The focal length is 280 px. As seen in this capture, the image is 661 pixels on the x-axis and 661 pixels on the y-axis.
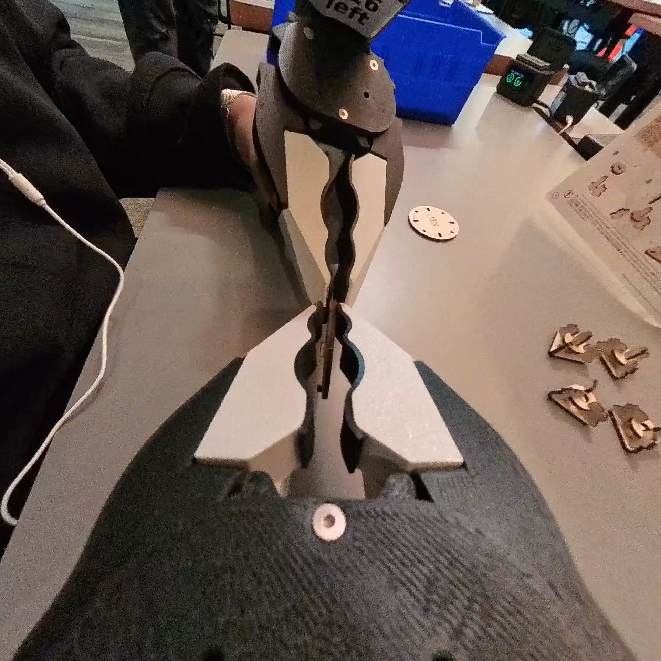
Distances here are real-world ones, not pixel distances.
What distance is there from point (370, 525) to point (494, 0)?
4.804 m

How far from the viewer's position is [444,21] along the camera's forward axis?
0.467 meters

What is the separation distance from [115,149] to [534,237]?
414mm

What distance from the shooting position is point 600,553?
151 millimetres

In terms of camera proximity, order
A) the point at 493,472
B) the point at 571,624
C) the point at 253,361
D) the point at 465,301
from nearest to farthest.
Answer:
the point at 571,624 < the point at 493,472 < the point at 253,361 < the point at 465,301

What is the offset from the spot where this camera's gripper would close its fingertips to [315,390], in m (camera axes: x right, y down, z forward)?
(-0.010, 0.053, 0.026)

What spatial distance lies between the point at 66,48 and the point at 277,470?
14.90 inches

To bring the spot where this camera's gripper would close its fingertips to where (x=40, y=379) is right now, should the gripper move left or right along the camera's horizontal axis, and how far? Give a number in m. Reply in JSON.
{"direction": "left", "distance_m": 0.158}

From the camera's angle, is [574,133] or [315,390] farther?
[574,133]

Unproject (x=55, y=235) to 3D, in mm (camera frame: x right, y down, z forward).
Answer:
(-170, -59, 172)

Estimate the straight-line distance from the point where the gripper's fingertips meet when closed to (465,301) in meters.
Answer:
0.145

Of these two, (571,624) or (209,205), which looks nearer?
(571,624)

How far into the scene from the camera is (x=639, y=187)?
26.2 centimetres

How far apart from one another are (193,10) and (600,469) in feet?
6.145

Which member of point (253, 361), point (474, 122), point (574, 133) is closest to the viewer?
point (253, 361)

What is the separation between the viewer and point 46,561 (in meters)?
0.120

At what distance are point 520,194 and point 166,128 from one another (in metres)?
0.394

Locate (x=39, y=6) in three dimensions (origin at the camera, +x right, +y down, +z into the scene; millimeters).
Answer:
(-225, -251, 215)

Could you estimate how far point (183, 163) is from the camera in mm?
243

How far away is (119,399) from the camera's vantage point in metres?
0.159

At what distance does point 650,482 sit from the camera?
176 millimetres

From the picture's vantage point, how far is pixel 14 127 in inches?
6.26

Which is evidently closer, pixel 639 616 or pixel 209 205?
pixel 639 616

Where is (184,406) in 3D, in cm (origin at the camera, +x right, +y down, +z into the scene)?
(-4.1, 2.1, 7.7)

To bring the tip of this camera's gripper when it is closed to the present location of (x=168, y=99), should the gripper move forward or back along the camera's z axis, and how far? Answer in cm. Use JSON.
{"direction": "forward", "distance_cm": 6.6}

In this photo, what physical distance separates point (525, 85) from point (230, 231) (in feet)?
2.083

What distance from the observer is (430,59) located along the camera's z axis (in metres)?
0.357
